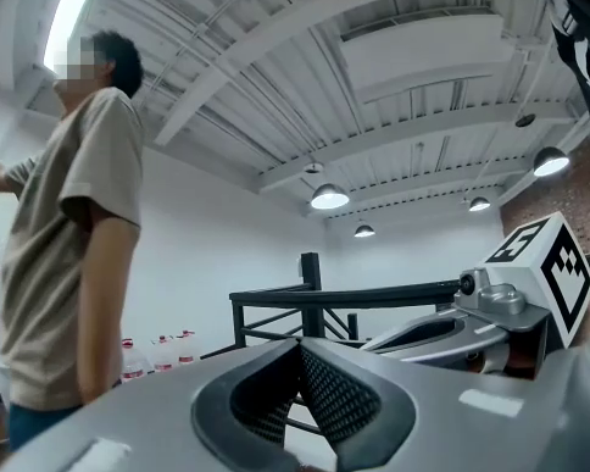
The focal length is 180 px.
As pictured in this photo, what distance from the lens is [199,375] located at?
58mm

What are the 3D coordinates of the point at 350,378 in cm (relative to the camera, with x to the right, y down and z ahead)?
(2.2, 5.6, 5.8)

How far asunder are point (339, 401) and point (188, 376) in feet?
0.21

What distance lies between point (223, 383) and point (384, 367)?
0.07 m

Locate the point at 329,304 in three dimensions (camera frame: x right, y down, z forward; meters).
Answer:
(0.134, 0.262, 0.667)

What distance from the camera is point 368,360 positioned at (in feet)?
0.23

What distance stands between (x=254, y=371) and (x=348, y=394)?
4.1cm

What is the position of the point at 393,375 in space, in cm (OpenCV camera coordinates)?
(3.8, 5.2, 5.3)

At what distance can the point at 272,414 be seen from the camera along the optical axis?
0.07 meters

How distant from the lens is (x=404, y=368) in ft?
0.18

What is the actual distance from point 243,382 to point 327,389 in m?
0.04

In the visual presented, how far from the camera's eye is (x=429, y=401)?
3.5 centimetres

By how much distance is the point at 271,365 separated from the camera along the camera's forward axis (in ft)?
0.24

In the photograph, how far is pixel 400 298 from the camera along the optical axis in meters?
0.54

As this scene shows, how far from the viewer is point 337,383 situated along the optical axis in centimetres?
6.4

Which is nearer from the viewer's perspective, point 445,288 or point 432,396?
point 432,396

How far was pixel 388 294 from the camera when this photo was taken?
22.11 inches
